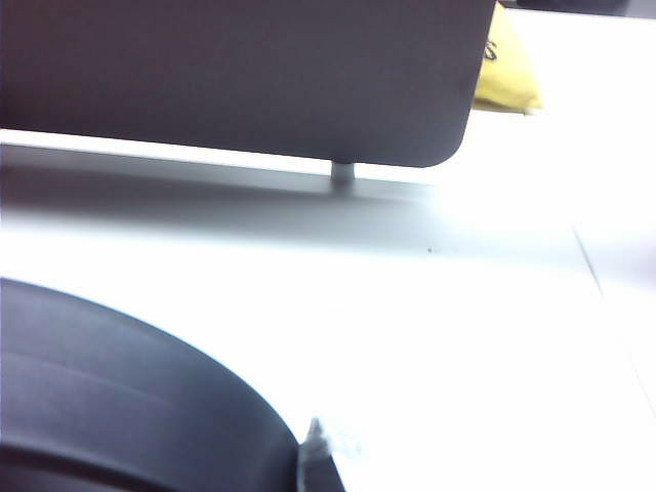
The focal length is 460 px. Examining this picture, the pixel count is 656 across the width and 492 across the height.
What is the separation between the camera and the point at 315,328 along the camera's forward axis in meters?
0.300

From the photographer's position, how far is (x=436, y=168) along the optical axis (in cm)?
46.7

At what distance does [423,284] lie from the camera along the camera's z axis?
0.334 m

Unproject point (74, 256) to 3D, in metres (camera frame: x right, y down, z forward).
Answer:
(-0.197, 0.009, 0.355)

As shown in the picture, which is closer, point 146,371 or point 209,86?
point 146,371

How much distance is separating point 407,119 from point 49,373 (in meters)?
0.356

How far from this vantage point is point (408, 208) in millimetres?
411

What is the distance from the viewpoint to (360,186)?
17.31 inches

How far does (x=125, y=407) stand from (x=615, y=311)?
12.97 inches

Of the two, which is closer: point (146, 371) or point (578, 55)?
point (146, 371)

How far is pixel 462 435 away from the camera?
0.798 feet

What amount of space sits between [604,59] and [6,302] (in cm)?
88.5

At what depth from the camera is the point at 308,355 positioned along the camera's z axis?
28.3 cm

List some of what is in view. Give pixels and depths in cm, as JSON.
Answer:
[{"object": "dark can", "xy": [112, 399], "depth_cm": 7.3}, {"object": "short post", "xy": [342, 172], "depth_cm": 43.9}]

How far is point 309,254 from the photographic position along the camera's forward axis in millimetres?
359

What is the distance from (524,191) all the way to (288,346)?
0.276 metres

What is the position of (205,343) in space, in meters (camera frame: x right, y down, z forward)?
(-0.080, 0.061, 0.289)

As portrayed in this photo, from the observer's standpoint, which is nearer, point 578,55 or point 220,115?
point 220,115
